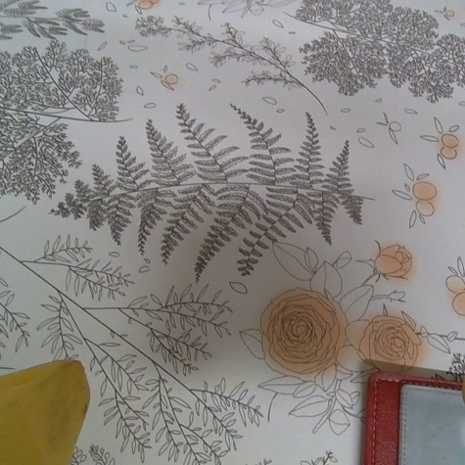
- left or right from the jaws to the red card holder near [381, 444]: Right
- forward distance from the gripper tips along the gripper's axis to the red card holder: 4 cm
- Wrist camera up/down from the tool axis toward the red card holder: Down
